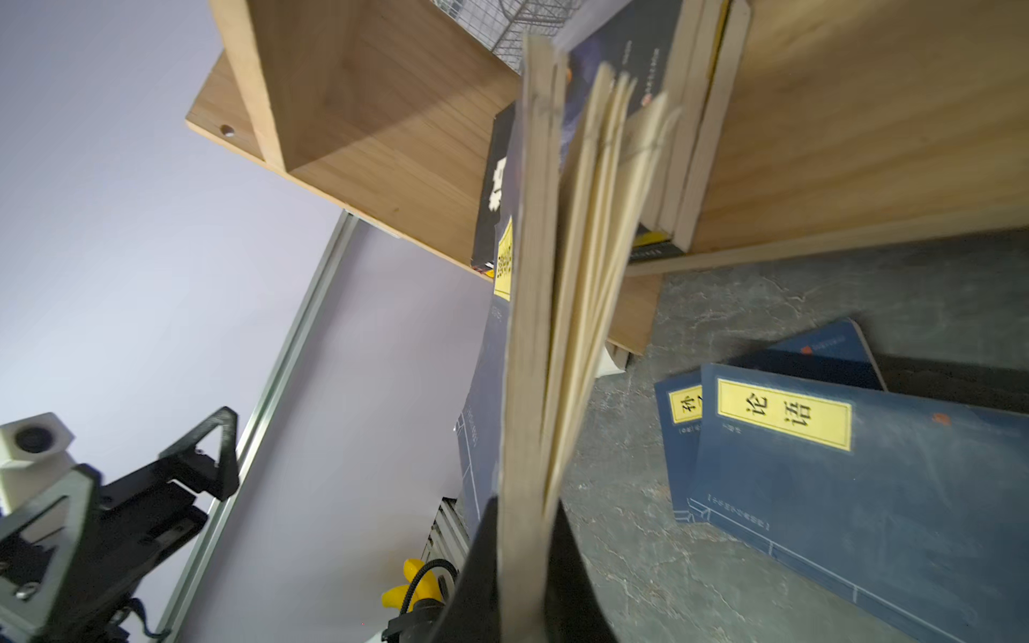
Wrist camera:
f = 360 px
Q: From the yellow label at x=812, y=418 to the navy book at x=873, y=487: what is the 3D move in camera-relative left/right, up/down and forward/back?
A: right by 1.5 centimetres, down by 3.3 centimetres, back by 3.1 centimetres
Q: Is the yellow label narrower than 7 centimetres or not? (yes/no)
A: yes
